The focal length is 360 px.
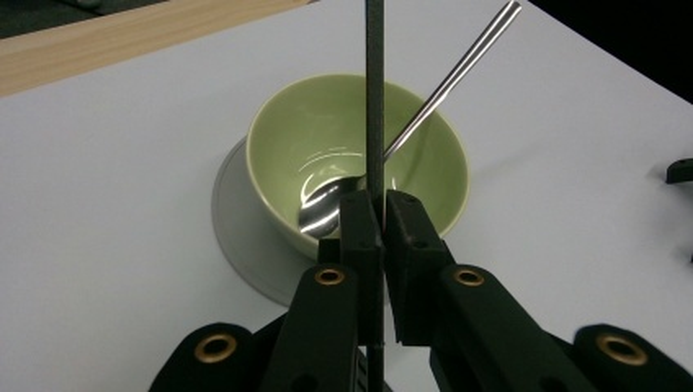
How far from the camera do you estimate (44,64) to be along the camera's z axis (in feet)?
0.989

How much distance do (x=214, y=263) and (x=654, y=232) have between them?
342mm

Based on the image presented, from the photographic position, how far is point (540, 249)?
0.262 m

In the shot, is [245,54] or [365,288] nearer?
[365,288]

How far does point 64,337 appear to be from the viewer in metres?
0.184

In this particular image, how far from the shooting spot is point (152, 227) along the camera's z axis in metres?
0.221

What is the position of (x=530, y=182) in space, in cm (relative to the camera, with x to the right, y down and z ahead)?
(15.3, -1.2, 29.5)

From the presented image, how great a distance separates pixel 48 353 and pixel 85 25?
30.1cm

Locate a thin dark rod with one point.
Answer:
[375,90]

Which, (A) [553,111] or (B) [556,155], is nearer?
(B) [556,155]

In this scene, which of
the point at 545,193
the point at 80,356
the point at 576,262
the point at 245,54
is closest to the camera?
the point at 80,356

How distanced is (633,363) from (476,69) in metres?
0.357

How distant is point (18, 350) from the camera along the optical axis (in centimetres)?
17.8

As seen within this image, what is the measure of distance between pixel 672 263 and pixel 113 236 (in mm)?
403

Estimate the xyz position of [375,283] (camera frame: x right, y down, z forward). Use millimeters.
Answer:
(6, 19, 78)

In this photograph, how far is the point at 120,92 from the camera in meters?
0.272

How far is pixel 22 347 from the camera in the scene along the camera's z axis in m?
0.179

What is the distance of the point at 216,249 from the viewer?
22.1cm
